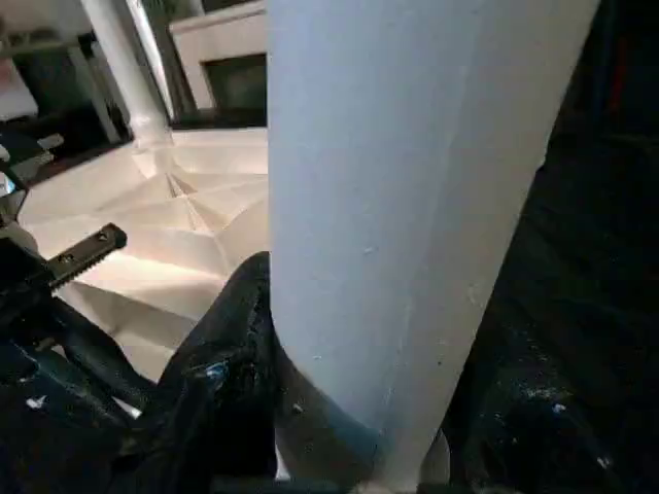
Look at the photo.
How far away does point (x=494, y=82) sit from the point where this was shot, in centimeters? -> 4.3
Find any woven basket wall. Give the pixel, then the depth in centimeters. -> Woven basket wall not found
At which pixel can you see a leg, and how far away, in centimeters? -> (x=412, y=206), 5.0 cm
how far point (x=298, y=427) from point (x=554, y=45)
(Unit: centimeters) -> 7.2
